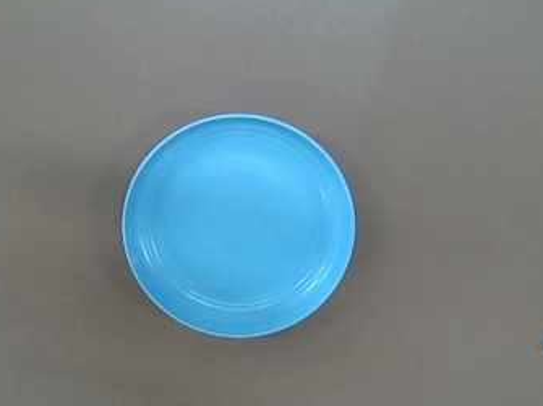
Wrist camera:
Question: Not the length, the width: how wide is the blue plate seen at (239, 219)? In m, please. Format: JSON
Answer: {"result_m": 0.195}

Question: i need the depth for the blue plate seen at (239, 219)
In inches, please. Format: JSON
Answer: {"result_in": 21.7}

